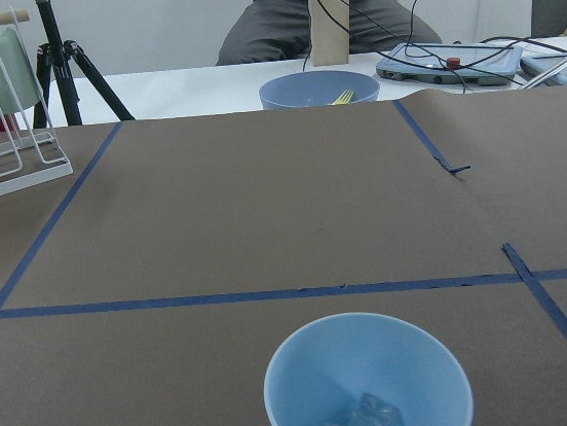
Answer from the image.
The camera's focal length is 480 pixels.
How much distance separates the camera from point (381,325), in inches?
8.4 inches
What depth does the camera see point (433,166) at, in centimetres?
51.4 centimetres
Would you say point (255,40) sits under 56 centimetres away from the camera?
no
